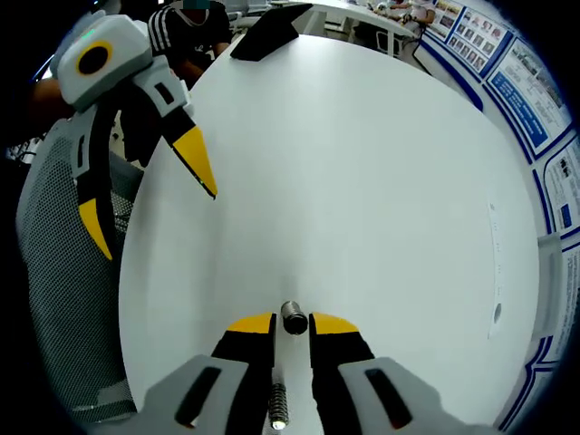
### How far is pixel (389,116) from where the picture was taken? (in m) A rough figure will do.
Roughly 0.24 m from the viewpoint.

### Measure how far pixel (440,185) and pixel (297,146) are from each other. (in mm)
Best guess: 215 mm.

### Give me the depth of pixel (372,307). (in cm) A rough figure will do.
About 16 cm.

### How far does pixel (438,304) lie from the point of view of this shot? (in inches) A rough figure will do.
Approximately 7 in.

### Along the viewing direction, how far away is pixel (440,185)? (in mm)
Roughly 216 mm.

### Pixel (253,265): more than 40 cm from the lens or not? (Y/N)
N

